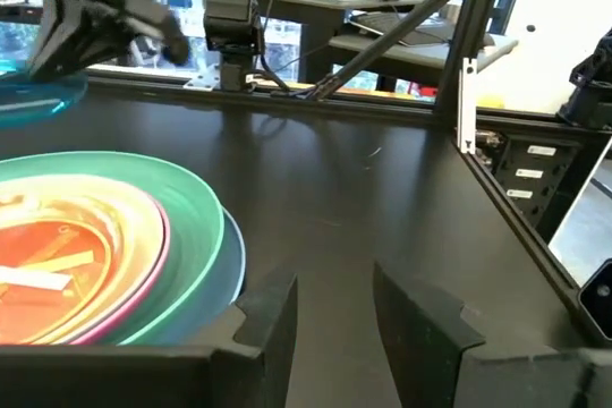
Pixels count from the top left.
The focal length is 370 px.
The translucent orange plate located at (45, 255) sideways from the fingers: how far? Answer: left 18.6 cm
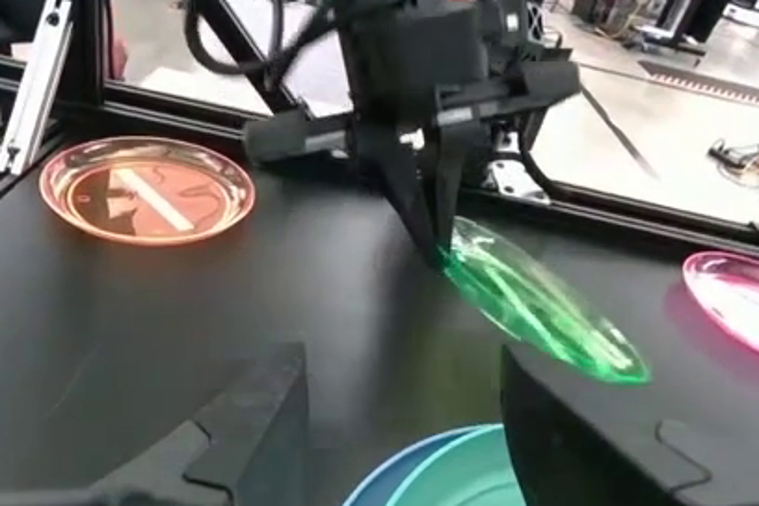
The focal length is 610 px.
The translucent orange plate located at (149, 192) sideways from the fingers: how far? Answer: left 15.3 cm
